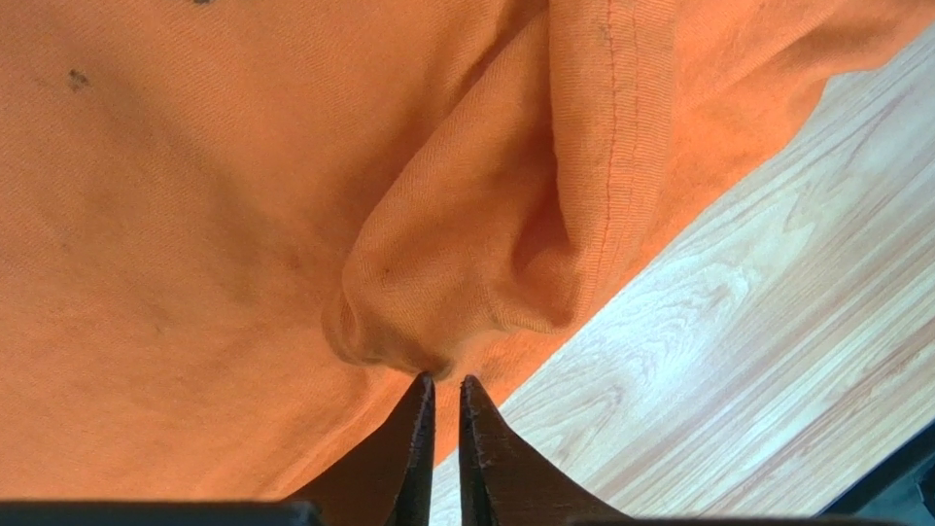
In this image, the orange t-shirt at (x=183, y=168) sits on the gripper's left.
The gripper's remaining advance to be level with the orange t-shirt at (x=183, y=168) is 0.8 inches.
